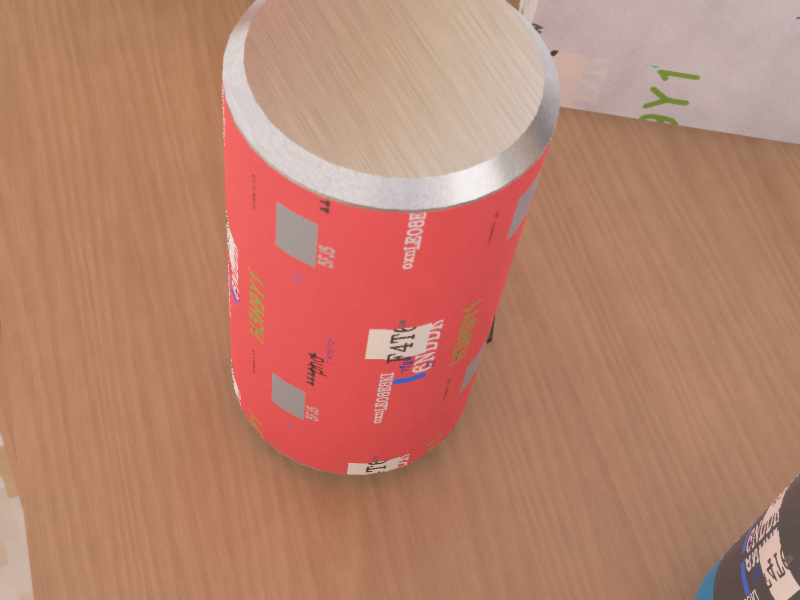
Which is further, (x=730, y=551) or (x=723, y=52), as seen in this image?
(x=723, y=52)

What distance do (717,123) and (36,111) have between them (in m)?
0.220

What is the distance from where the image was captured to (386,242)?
0.712 feet

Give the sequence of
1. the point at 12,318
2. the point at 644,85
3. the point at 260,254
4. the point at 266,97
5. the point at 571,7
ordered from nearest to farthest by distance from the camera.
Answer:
1. the point at 266,97
2. the point at 260,254
3. the point at 12,318
4. the point at 571,7
5. the point at 644,85

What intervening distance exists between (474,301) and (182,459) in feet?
0.333

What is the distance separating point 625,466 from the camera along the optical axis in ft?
1.043

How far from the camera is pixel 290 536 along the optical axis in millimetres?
297

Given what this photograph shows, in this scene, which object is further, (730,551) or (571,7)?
(571,7)

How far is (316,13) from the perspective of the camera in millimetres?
228

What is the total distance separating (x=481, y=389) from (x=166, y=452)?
8.8 cm

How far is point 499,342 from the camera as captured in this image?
1.101ft

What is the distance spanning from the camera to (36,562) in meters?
0.287

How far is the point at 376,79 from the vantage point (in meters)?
0.220

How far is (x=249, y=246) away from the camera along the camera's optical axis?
0.790ft

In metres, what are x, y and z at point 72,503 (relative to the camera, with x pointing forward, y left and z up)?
(0.296, 0.083, -0.052)

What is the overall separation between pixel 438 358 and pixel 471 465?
6.2 cm

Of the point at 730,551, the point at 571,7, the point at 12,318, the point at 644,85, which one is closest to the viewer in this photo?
the point at 730,551

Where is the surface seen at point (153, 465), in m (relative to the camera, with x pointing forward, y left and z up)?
(0.304, 0.064, -0.043)

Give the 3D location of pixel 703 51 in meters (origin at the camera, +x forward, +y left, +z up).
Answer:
(0.361, -0.094, 0.077)

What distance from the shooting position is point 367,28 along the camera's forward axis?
0.746ft

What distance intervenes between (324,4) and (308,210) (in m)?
0.044

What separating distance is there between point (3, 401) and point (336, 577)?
101 millimetres
